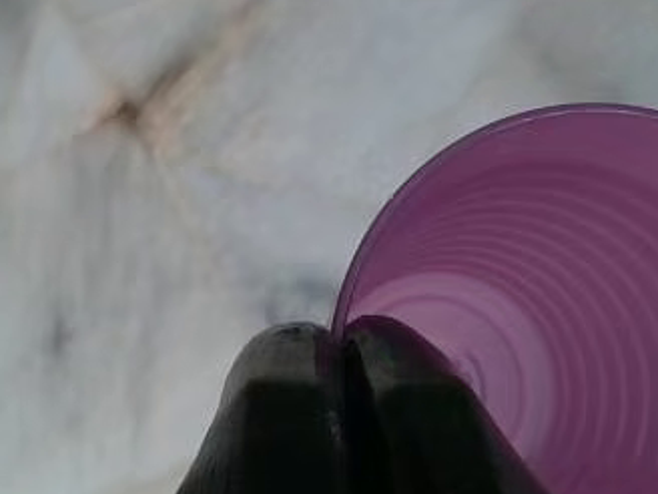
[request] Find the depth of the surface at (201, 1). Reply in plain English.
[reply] Around 75.7 cm.
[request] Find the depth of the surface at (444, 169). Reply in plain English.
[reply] Around 12.4 cm.
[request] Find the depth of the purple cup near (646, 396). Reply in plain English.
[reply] Around 14.3 cm.
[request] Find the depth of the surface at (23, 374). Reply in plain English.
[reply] Around 74.1 cm.
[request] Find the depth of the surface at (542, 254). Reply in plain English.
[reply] Around 14.9 cm.
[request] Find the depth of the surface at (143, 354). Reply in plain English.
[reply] Around 72.1 cm.
